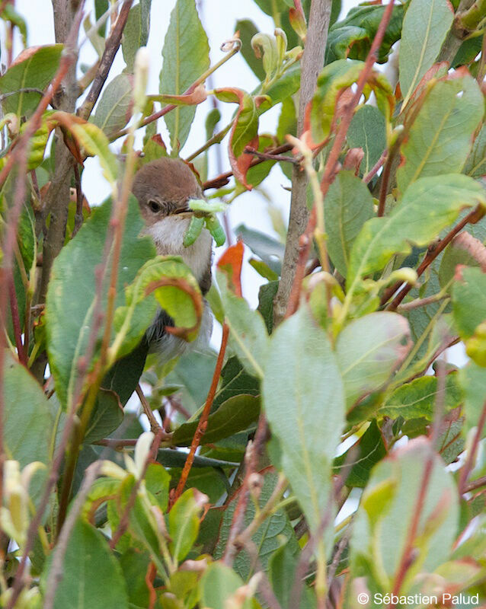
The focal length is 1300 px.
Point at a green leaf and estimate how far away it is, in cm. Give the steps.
Position in the image: (305, 409)
Edges: (298, 310), (314, 530)
Apparent span = √((314 - 298)² + (530 - 310)²) = 221 px
True span ≈ 8.2 cm
Distance from the camera = focal length · true span / apparent span = 1300 · 8.2 / 221 = 48.2 cm
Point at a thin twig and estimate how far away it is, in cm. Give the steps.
Position in the image: (203, 416)
Edges: (169, 508), (227, 325)
Apparent span = √((227 - 169)² + (508 - 325)²) = 192 px
True span ≈ 8.9 cm
Distance from the camera = focal length · true span / apparent span = 1300 · 8.9 / 192 = 60.3 cm
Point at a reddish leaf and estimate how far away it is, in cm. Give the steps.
Position in the image: (241, 131)
Edges: (238, 89), (245, 187)
Apparent span = √((245 - 238)² + (187 - 89)²) = 98 px
True span ≈ 4.9 cm
Distance from the camera = focal length · true span / apparent span = 1300 · 4.9 / 98 = 65.0 cm
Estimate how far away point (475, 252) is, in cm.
58.2
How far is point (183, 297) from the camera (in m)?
0.536
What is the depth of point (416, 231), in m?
0.520
